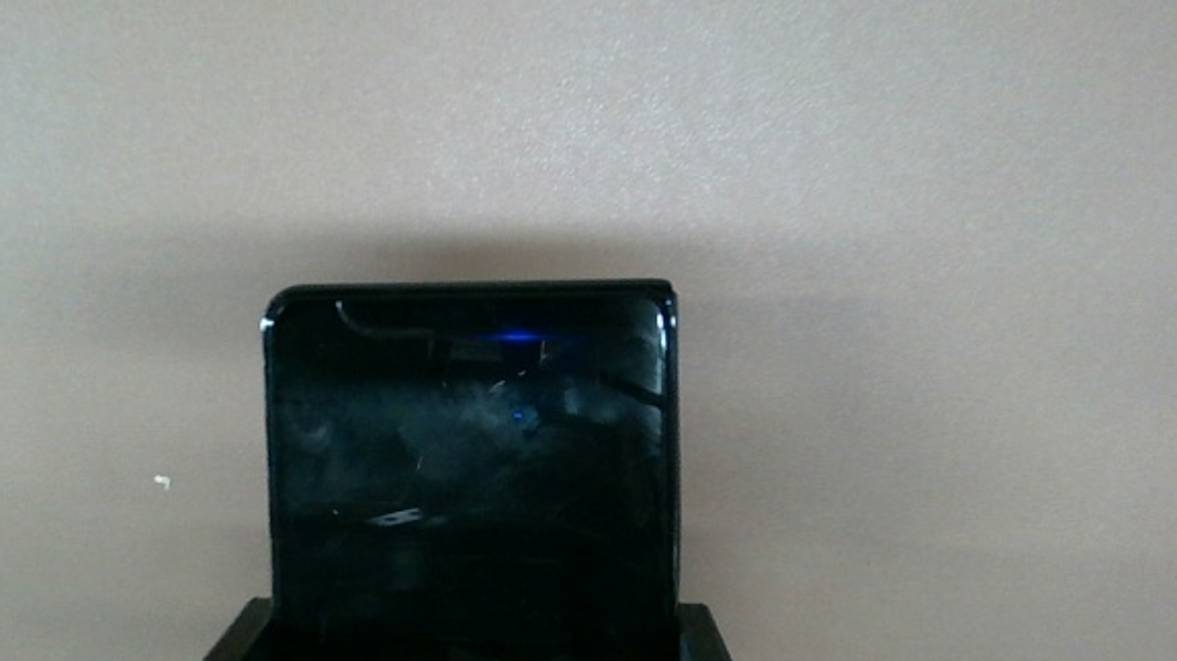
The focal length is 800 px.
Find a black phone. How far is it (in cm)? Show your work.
Location: (473, 436)
Edge pixels: (273, 553), (676, 546)
Size in pixels = sqrt((676 - 273)^2 + (553 - 546)^2) = 403 px
Actual size ≈ 6.7 cm
Depth = focal length * actual size / size in pixels = 800 * 6.7 / 403 = 13.3 cm
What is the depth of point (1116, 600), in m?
0.198
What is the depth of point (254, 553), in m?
0.206
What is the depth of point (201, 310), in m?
0.197
